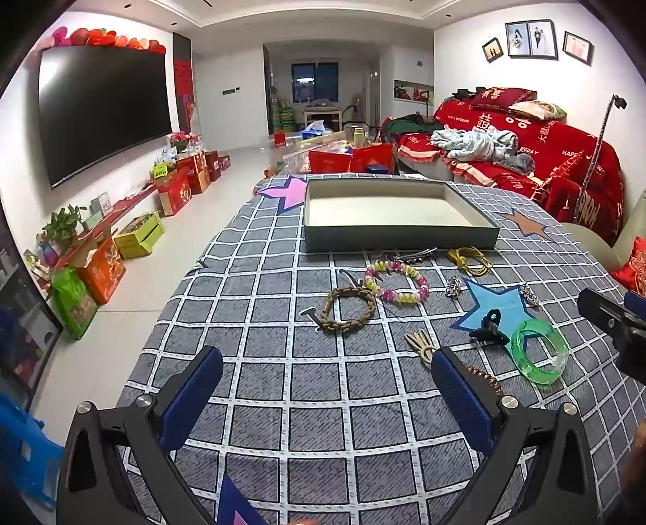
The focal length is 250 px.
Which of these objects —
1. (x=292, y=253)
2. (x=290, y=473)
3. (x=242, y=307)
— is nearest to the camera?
(x=290, y=473)

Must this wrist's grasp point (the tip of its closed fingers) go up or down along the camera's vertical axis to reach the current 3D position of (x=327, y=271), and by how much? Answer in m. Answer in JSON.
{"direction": "up", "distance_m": 0.041}

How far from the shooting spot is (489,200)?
496mm

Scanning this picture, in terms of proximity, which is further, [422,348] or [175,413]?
[422,348]

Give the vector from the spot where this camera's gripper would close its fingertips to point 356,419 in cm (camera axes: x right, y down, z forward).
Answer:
(2.1, 6.5, 2.3)

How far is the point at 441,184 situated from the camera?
46.4 cm

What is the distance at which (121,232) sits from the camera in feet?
4.352

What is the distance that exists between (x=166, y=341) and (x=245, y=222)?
24.9 cm

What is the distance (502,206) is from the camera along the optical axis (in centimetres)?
47.1

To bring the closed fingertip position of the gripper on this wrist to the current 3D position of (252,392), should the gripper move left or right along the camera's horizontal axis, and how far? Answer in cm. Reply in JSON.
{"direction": "left", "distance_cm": 5.6}

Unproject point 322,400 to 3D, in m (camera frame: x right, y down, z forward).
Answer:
(-0.002, 0.091, 0.166)

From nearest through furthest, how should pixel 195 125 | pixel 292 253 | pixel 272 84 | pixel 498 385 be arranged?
pixel 498 385 → pixel 292 253 → pixel 195 125 → pixel 272 84

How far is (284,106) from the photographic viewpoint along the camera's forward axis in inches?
190.90

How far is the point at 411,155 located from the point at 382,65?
3.637m

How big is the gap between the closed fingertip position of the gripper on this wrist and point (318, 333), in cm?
8.8

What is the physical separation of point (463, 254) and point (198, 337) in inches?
13.41

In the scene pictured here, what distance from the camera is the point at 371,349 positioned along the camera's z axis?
0.660 feet

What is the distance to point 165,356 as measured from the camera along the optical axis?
0.627ft

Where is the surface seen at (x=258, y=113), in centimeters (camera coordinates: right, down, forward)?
(-128.3, -310.2, 389.0)

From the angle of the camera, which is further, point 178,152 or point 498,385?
point 178,152

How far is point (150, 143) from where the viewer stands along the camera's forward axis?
76.32 inches

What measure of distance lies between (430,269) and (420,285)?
4.0 centimetres

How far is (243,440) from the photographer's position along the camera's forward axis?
5.45 inches

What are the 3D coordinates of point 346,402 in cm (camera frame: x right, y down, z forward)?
(1.5, 9.2, 16.4)

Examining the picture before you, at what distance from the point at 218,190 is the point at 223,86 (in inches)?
117.14

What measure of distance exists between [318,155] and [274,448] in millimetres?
918

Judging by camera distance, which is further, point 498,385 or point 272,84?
point 272,84
